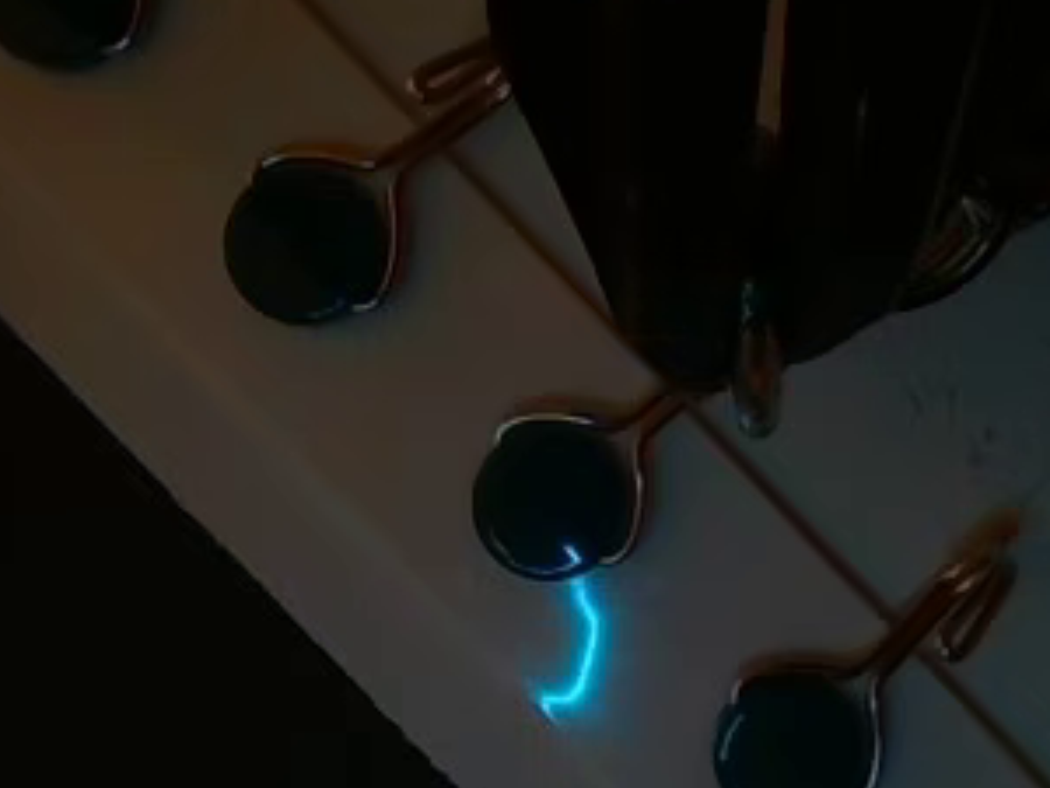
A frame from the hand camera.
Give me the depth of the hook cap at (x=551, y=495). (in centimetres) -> 17 cm
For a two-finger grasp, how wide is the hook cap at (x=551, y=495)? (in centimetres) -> 2 cm
